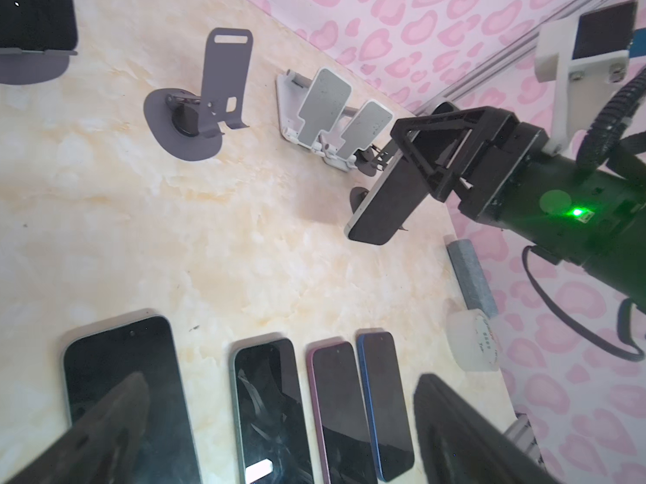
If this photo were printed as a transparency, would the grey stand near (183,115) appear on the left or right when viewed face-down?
right

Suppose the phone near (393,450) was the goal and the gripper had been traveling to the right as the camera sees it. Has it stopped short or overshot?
stopped short

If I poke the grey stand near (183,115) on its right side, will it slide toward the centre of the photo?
no

